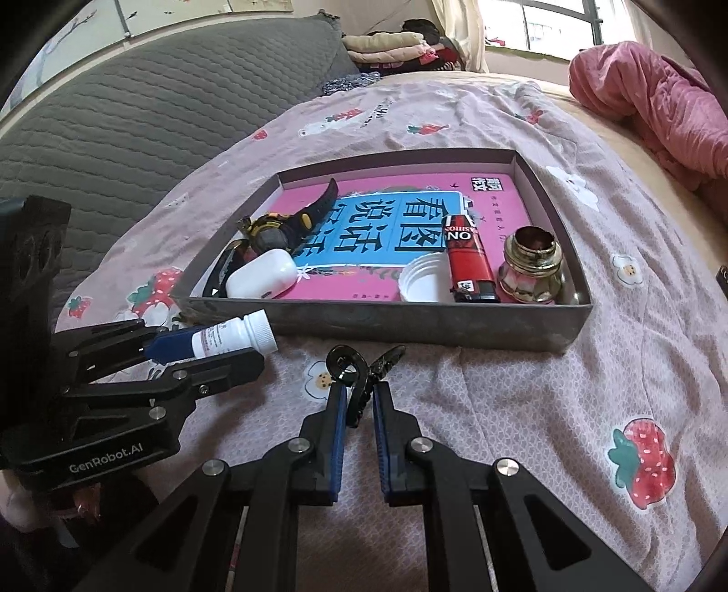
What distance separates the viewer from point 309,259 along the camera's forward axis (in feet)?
0.74

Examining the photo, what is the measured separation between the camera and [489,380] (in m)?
0.14

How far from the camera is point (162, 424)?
0.245ft

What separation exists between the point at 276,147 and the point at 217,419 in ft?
1.84

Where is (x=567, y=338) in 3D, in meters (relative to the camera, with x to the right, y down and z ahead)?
(0.111, 0.010, 0.121)

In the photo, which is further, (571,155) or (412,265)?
(571,155)

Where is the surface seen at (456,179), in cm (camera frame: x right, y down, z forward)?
(10.1, -14.9, 26.0)

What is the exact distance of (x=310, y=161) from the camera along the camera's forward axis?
399mm

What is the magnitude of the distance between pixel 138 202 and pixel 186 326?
1.905 feet

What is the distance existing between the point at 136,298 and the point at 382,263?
0.31 meters

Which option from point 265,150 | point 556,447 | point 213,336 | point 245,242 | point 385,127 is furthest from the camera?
point 265,150

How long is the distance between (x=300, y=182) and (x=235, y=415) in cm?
29.6

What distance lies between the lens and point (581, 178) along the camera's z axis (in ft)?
0.79

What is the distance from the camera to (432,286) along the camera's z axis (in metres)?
0.16

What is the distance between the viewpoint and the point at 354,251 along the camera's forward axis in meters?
0.22

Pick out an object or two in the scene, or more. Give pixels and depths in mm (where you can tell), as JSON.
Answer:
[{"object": "pill bottle", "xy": [237, 337], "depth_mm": 139}, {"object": "tray", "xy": [409, 326], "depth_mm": 147}, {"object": "black clip", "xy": [352, 373]}]

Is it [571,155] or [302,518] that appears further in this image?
[571,155]

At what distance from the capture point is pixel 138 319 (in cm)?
14.6
